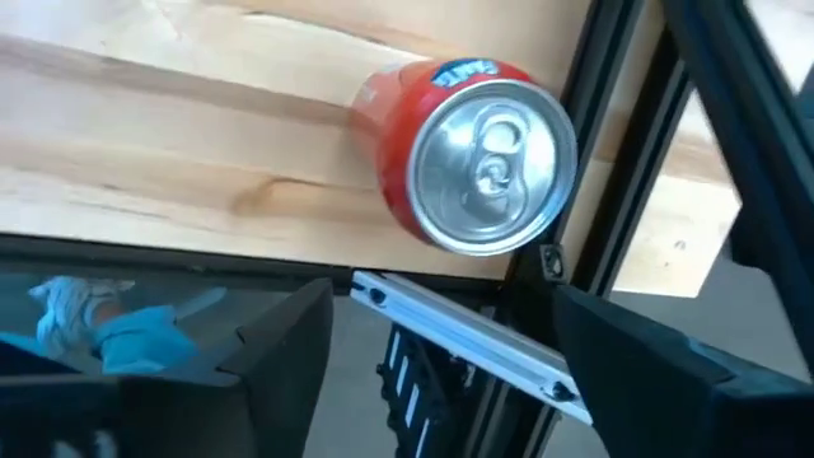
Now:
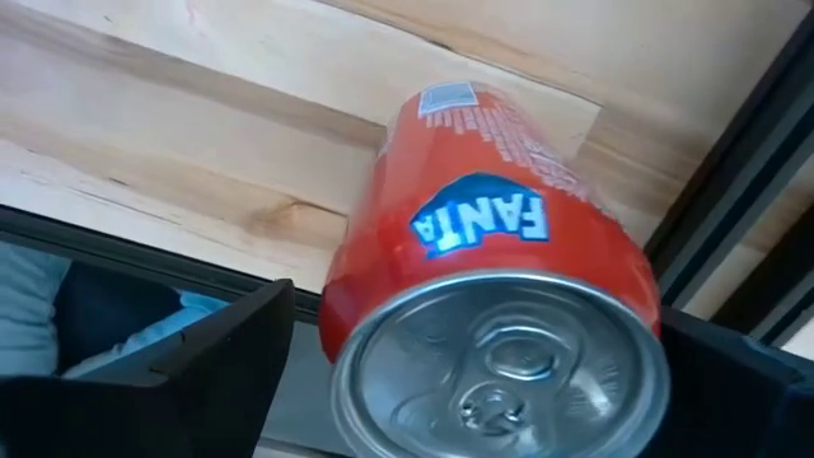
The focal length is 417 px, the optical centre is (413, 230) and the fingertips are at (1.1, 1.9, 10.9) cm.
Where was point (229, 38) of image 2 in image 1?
[212, 50]
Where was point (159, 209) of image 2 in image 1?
[151, 207]
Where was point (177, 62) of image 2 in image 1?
[166, 73]
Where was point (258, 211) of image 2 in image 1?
[242, 194]
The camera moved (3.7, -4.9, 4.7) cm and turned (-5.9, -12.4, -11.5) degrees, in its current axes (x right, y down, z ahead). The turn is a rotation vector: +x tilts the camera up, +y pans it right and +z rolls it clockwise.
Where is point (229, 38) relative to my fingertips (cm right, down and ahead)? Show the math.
Match in image 1: (212, 50)
Lens distortion: small
Without the rotation = (212, 50) rotated by (5.9, 12.4, 11.5) degrees = (348, -17)
Parallax in x = 348 − 229 = 119 px
Pixels from centre = 348 − 413 = -65 px
Depth = (focal length × move right − pixels from centre × move ahead) / parallax = (417 × 3.7 − (-65) × 4.7) / 119 = (1542.9 − (-305.5)) / 119 = 1848.4 / 119 = 15.5 cm
Right of the camera = (x − centre x) × depth / focal length = (229 − 413) × 15.5 / 417 = -6.8 cm
Down from the camera = (y − centre y) × depth / focal length = (38 − 230) × 15.5 / 417 = -7.1 cm
From the fingertips = (right, down, depth) − fingertips = (-6.8, -7.1, 15.5) − (1.1, 1.9, 10.9) = (-7.9, -9.0, 4.6) cm
Is that point where the fingertips would close? no
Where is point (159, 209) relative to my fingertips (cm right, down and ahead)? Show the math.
Match in image 1: (151, 207)
Lens distortion: small
Without the rotation = (151, 207) rotated by (5.9, 12.4, 11.5) degrees = (273, 129)
Parallax in x = 273 − 159 = 114 px
Pixels from centre = 273 − 413 = -140 px
Depth = (focal length × move right − pixels from centre × move ahead) / parallax = (417 × 3.7 − (-140) × 4.7) / 114 = (1542.9 − (-658)) / 114 = 2200.9 / 114 = 19.3 cm
Right of the camera = (x − centre x) × depth / focal length = (159 − 413) × 19.3 / 417 = -11.8 cm
Down from the camera = (y − centre y) × depth / focal length = (209 − 230) × 19.3 / 417 = -1.0 cm
From the fingertips = (right, down, depth) − fingertips = (-11.8, -1.0, 19.3) − (1.1, 1.9, 10.9) = (-12.9, -2.9, 8.4) cm
Is that point where the fingertips would close? no
